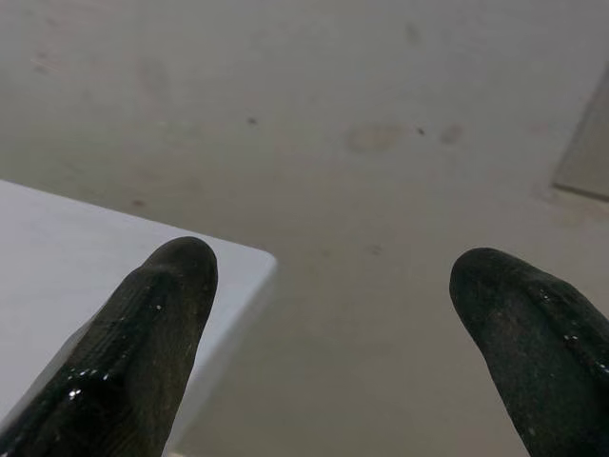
Judging by eye, pixel column 173, row 259 is 8.6cm from the camera.
The actual distance between pixel column 173, row 259 and pixel column 583, row 415 is close to 8.1cm.
The 3D distance between pixel column 513, row 360 and pixel column 507, row 168 comes to 50.6cm.
Pixel column 287, row 109 is at a depth of 54.7cm.
The real-world distance between pixel column 577, row 130 and pixel column 287, row 109 is approximately 37.3cm.
From the camera, pixel column 577, row 130 is more distant than pixel column 500, row 287 by 40.1cm.
The camera sees pixel column 583, row 415 at a depth of 6.1cm.
